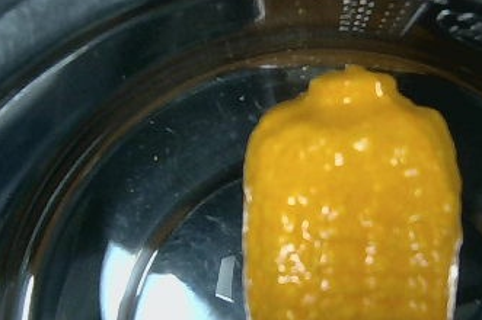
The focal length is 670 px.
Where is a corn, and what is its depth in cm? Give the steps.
Location: (351, 176)
Edge pixels: (245, 274), (456, 274)
Apparent size = 456 - 245 = 211 px
Physical size ≈ 4.2 cm
Depth = focal length · physical size / apparent size = 670 · 4.2 / 211 = 13.3 cm
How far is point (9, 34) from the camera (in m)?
0.138
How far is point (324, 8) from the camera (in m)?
0.160
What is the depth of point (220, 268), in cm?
22.0
